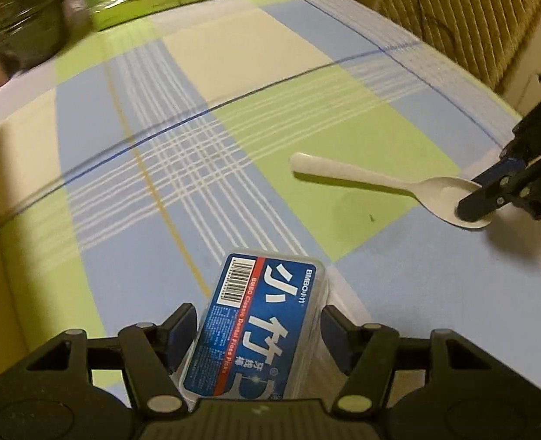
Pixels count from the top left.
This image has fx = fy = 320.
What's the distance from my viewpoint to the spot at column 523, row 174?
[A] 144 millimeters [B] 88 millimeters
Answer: A
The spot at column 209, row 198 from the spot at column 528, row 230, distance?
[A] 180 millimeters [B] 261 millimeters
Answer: B
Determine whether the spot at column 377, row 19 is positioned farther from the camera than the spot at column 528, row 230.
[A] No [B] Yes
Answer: B
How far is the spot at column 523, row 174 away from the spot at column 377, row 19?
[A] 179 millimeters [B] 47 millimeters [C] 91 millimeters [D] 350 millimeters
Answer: D
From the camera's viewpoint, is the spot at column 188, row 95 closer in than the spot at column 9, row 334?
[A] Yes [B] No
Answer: B
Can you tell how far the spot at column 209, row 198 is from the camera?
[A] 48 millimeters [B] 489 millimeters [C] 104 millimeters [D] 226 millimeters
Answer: D
